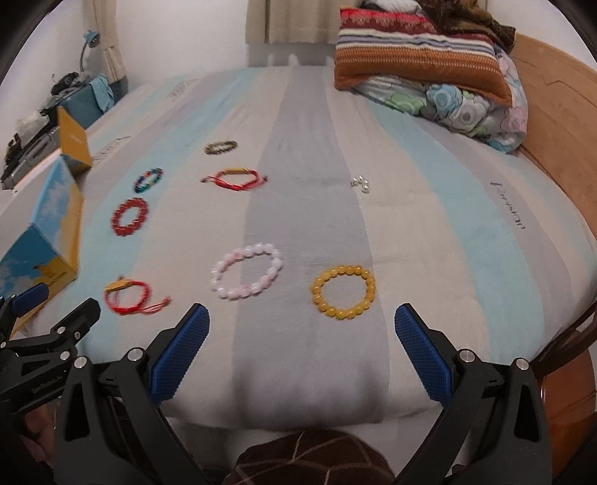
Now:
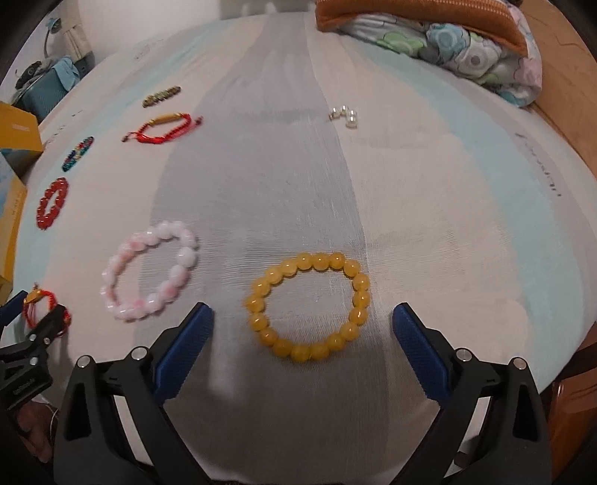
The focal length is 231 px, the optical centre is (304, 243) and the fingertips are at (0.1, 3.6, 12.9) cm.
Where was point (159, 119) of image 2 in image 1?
[230, 170]
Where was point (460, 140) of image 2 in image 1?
[439, 197]
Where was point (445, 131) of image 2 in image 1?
[429, 191]
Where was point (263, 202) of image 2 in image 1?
[317, 237]
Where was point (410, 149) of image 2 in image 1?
[402, 206]
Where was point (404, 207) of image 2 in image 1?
[396, 242]
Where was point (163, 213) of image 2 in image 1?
[253, 238]
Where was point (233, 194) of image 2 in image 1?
[299, 231]
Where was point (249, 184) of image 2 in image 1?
[307, 226]
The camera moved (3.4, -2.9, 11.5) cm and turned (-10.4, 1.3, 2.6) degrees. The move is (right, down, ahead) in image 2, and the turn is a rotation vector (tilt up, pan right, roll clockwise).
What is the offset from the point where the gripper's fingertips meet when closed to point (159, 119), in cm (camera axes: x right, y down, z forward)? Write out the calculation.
In image 1: (230, 170)
Lens distortion: too large to triangulate
Depth ≈ 19.2 cm
Right of the camera ≈ -16.4 cm
Down from the camera ≈ -14.0 cm
Offset = (right, down, depth) − fingertips = (-16.4, -14.0, 19.2) − (0.1, 3.6, 12.9) = (-16.5, -17.6, 6.3) cm
Between the fingers? no
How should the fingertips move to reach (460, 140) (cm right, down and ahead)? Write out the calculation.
In image 1: (439, 197)
Lens distortion: too large to triangulate
Depth ≈ 20.0 cm
Right of the camera ≈ 17.9 cm
Down from the camera ≈ -11.8 cm
Offset = (right, down, depth) − fingertips = (17.9, -11.8, 20.0) − (0.1, 3.6, 12.9) = (17.8, -15.4, 7.1) cm
Between the fingers? no
